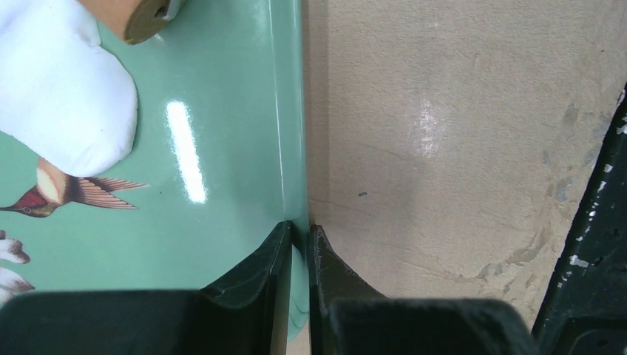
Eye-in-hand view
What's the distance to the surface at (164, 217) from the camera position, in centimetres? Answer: I'd estimate 14.8 centimetres.
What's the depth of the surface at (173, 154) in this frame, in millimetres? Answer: I'd estimate 136 millimetres.
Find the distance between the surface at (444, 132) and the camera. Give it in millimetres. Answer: 137 millimetres.
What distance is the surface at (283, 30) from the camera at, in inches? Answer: Approximately 4.6 inches.
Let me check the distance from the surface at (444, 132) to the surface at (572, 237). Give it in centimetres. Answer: It comes to 9.2 centimetres.
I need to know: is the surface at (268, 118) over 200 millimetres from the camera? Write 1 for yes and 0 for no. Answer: 0
